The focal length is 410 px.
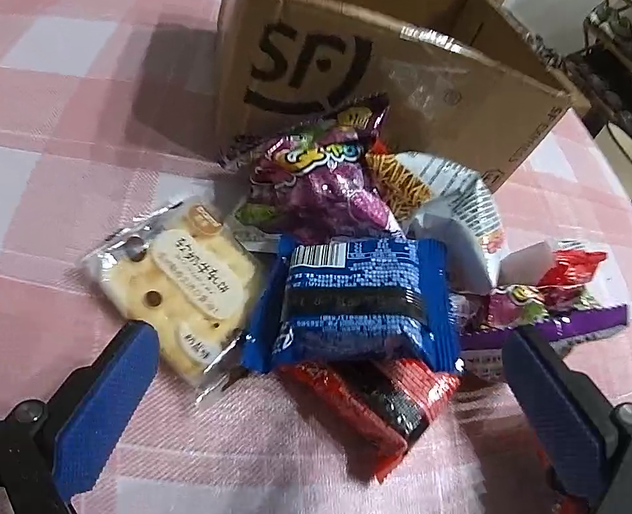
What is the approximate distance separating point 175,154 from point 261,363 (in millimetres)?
145

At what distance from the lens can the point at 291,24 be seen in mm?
175

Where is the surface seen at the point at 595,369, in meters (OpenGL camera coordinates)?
(0.229, -0.100, -0.277)

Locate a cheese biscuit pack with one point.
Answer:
(181, 281)

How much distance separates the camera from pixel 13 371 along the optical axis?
154 millimetres

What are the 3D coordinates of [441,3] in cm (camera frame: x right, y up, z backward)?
(12.1, 24.4, -33.3)

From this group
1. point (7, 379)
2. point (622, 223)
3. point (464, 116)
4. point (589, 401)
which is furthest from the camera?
point (622, 223)

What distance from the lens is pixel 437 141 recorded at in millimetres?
252

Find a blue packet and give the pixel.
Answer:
(355, 301)

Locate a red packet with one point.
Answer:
(380, 401)

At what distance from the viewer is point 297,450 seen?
186 mm

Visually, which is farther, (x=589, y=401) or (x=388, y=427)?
(x=388, y=427)

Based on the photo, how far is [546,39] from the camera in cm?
231.8

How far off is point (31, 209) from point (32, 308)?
2.32 inches

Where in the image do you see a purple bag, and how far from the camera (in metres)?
(328, 187), 0.198 metres

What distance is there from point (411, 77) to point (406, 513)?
23.5cm

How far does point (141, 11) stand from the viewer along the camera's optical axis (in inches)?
12.67

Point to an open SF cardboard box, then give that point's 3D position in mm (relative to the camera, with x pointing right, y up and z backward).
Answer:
(408, 67), at (49, 101, -201)

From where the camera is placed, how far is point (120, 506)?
14.8 centimetres

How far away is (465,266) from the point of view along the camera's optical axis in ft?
0.670

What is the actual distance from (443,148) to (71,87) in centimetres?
27.0

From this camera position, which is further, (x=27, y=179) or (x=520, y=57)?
(x=520, y=57)
